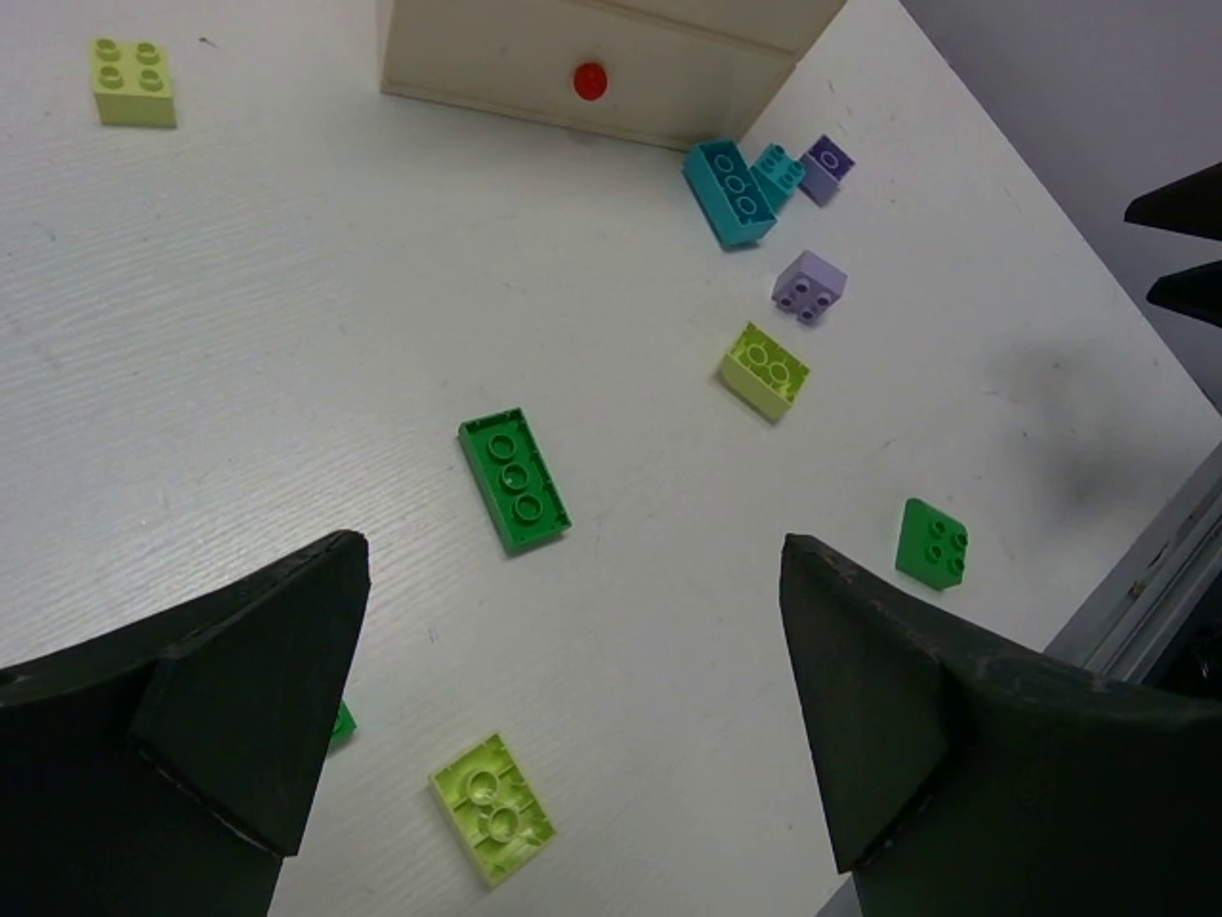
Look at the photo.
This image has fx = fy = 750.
- Would swinging the camera right bring the lilac brick at (808, 287) closer to the middle of the image?
= yes
- Suppose the picture is rotated 270 degrees clockwise. Is the lime brick at (134, 94) then in the top or bottom half?
= bottom
- On a centred gripper, which side is a bumper pad against the lime brick at (134, 94) least needed, right or left?
= right
- If a scanner swept across the photo starting from its left edge, which would it reach first, the red knob or the lilac brick at (808, 287)?
= the red knob
